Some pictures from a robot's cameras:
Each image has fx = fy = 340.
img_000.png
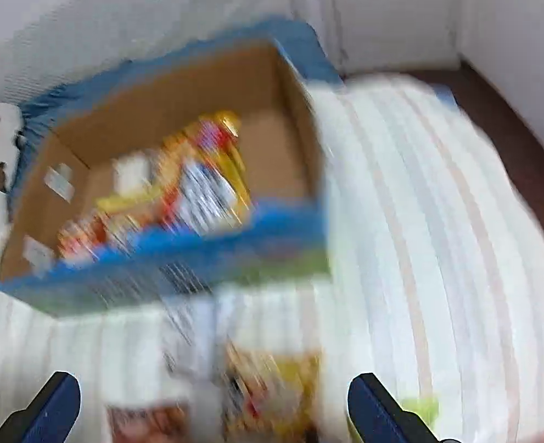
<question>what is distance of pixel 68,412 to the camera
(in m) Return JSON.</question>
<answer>{"result_m": 0.077}</answer>
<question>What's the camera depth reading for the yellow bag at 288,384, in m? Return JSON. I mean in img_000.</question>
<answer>{"result_m": 0.244}</answer>
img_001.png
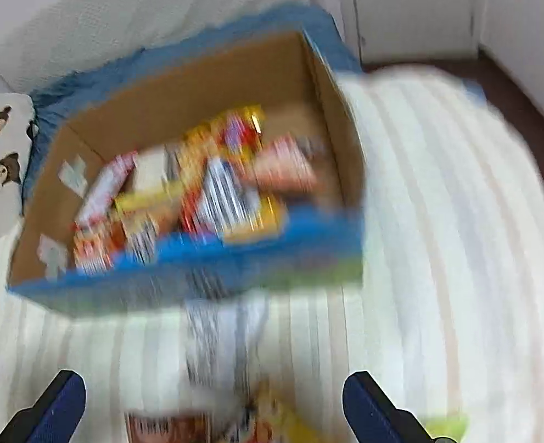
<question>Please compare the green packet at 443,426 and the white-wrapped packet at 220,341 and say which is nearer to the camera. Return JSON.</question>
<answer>{"result": "green packet"}</answer>
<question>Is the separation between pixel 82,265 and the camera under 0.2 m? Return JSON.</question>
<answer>{"result": false}</answer>
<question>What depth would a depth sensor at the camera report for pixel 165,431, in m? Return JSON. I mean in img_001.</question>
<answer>{"result_m": 0.244}</answer>
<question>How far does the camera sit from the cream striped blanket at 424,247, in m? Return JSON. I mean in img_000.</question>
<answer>{"result_m": 0.271}</answer>
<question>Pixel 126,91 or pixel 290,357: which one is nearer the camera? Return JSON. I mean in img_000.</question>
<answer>{"result": "pixel 290,357"}</answer>
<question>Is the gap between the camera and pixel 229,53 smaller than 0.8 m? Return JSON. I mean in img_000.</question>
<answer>{"result": true}</answer>
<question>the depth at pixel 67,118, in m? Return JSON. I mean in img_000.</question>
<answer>{"result_m": 0.390}</answer>
